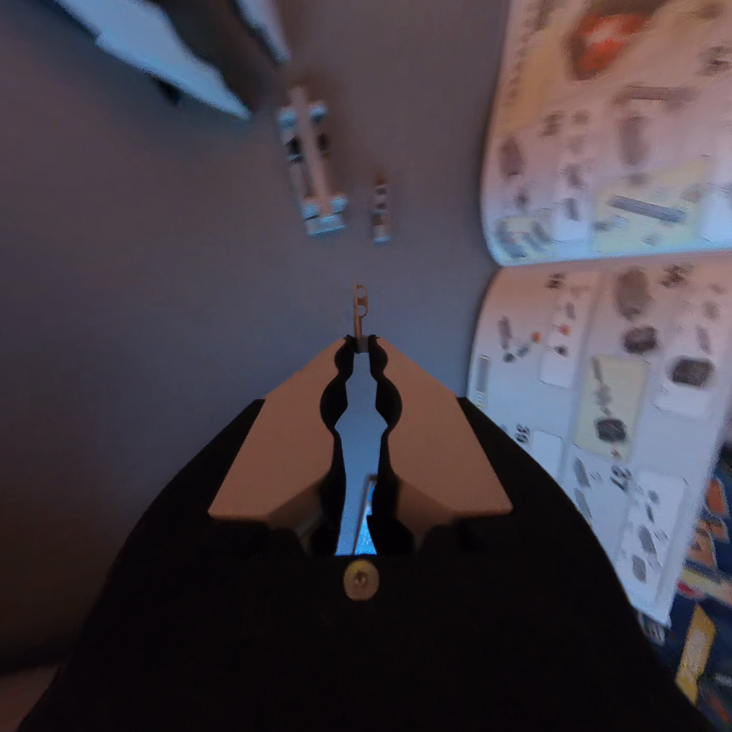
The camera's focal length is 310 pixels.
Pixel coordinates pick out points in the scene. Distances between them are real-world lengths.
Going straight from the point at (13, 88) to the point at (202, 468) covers 0.224 metres.
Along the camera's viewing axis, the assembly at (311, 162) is 0.167 metres out.
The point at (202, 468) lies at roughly 0.074 metres from the camera.
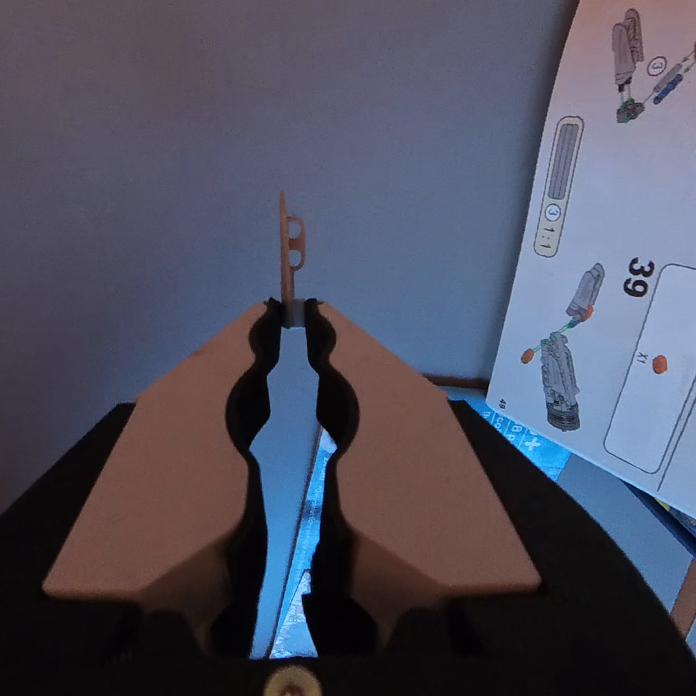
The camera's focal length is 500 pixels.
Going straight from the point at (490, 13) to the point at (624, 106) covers 0.052 metres.
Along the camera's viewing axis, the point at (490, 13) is 0.170 metres out.
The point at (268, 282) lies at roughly 0.192 metres from the camera.
